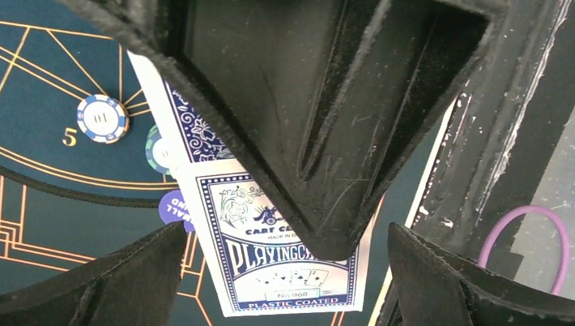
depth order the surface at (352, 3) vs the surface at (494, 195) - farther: The surface at (494, 195).
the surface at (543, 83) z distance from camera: 31.6 centimetres.
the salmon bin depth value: No salmon bin in view.
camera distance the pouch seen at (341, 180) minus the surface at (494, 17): Not in this picture.
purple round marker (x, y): (174, 207)
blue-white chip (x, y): (103, 118)
